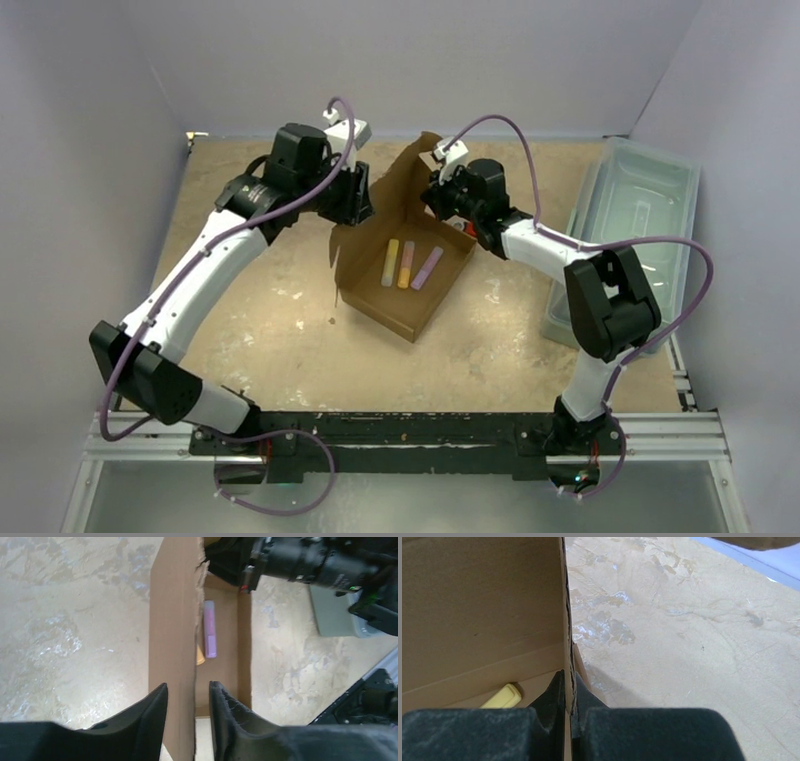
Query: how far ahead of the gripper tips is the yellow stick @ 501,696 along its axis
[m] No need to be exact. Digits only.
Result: 0.05
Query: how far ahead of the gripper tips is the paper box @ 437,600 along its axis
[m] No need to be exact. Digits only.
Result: 0.02
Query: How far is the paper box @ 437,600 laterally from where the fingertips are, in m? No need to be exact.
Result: 0.07 left
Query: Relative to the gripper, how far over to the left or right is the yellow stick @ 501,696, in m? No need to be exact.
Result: 0.07 left
